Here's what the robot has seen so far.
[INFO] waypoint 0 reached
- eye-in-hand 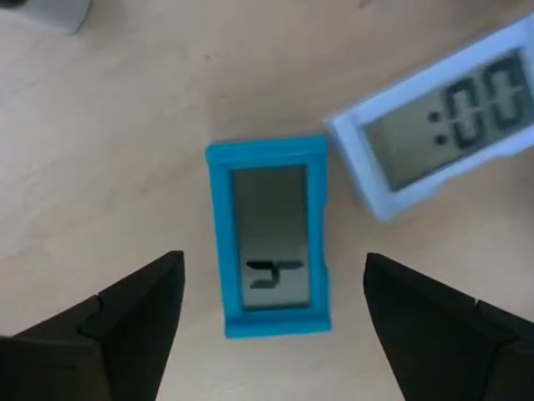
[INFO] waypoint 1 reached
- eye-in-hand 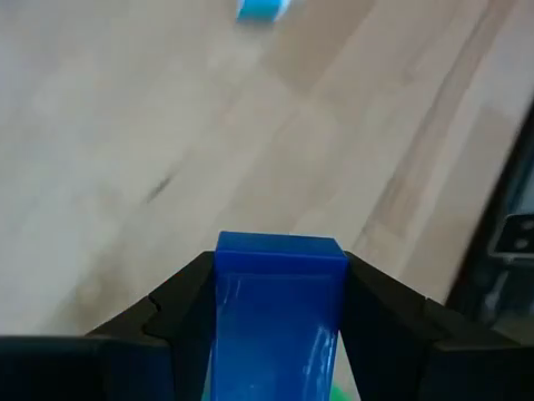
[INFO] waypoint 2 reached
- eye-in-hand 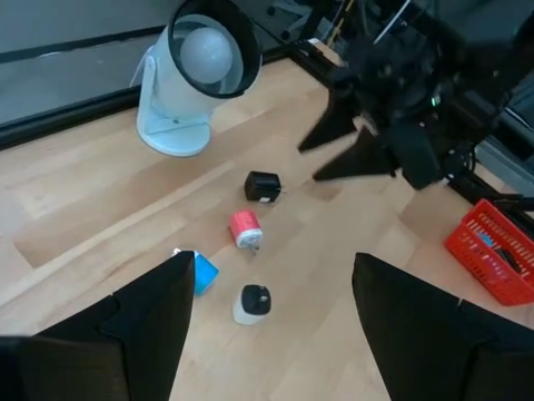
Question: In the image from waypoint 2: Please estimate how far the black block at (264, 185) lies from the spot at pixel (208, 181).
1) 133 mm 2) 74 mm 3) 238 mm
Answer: 2

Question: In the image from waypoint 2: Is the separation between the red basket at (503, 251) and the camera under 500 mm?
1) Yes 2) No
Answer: 2

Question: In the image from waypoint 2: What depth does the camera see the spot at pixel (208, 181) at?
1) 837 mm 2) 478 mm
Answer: 2

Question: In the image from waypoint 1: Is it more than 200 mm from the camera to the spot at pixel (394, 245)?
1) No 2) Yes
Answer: 2

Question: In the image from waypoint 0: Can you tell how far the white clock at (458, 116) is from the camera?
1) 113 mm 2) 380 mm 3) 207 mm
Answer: 1

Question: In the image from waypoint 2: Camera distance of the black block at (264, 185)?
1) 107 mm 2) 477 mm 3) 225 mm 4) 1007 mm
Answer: 2

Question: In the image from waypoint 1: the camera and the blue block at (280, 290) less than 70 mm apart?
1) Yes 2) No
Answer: 2

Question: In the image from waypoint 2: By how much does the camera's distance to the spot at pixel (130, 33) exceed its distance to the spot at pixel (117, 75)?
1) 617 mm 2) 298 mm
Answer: 2

